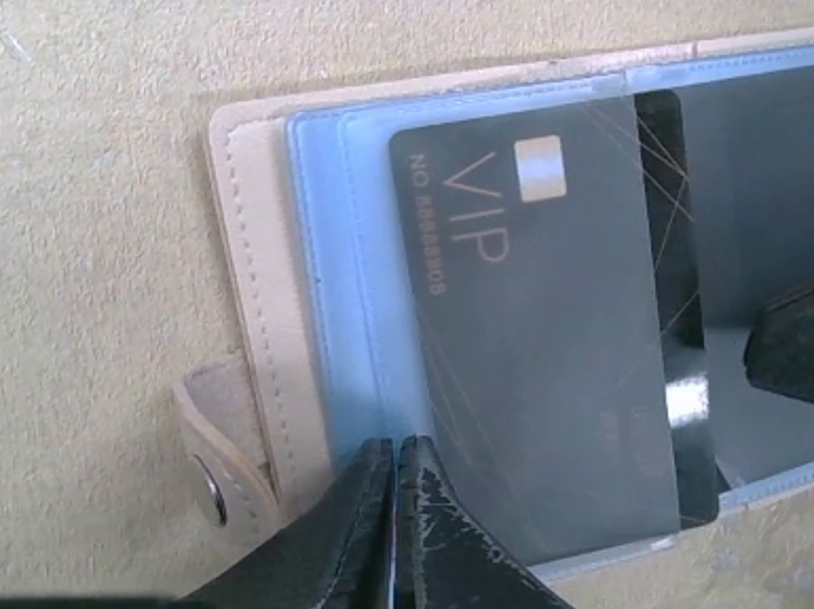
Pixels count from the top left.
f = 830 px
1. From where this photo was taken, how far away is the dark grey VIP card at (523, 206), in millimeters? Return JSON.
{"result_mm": 157}
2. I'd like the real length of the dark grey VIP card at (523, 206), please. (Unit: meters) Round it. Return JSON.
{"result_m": 0.09}
